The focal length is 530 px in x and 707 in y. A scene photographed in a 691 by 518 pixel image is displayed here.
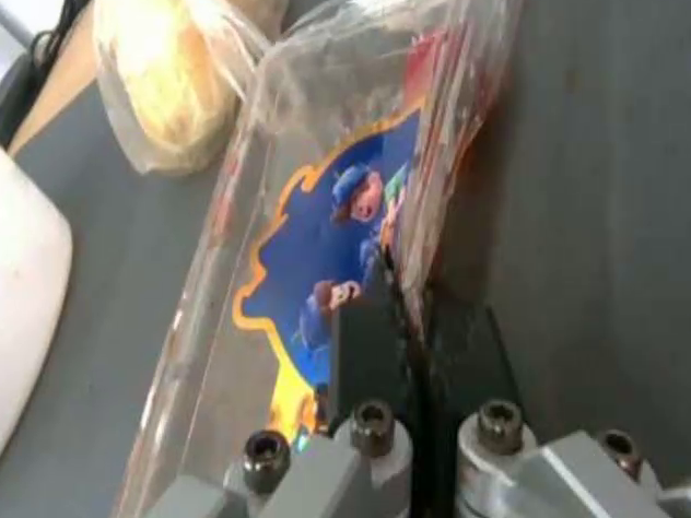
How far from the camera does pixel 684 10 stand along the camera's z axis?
139mm

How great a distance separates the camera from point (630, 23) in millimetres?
148

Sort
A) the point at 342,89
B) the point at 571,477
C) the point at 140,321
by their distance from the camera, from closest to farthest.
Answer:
the point at 571,477
the point at 342,89
the point at 140,321

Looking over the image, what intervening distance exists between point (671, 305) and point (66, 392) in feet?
0.875

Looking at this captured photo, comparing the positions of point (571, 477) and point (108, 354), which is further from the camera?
point (108, 354)

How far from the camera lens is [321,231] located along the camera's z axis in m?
0.166

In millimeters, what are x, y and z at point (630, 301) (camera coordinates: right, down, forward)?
(63, 7, 117)

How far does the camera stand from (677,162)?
12.3cm

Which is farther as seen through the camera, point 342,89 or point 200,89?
point 200,89

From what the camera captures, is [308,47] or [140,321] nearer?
[308,47]

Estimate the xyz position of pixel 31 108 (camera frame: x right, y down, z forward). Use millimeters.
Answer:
(-403, -144, 692)

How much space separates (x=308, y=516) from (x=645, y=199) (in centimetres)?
10.0

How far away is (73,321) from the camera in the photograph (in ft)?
0.975

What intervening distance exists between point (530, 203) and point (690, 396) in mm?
55

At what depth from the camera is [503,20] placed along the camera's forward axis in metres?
0.158

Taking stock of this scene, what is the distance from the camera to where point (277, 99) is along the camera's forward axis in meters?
0.204

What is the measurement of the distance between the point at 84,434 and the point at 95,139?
227mm

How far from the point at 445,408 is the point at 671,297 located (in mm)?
55

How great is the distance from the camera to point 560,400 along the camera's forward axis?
11.8 cm

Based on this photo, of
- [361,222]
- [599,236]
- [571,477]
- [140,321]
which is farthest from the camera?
[140,321]

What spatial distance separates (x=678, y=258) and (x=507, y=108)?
64 millimetres

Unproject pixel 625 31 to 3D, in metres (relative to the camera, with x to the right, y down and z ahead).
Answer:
(0.078, -0.047, 0.148)

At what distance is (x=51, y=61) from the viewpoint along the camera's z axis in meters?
0.725
